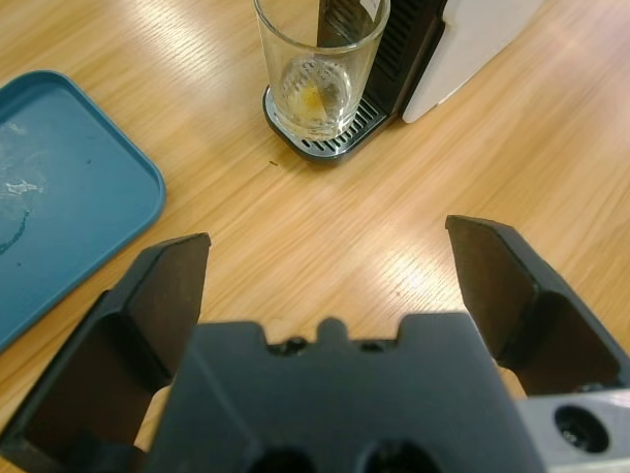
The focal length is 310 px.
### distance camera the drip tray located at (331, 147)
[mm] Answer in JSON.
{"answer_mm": 240}

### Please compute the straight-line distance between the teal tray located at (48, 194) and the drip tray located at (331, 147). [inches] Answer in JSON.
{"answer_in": 8.6}

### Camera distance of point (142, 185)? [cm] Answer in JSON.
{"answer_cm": 24.4}

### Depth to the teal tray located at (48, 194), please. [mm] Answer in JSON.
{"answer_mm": 236}

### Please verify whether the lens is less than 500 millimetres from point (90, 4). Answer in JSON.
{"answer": true}

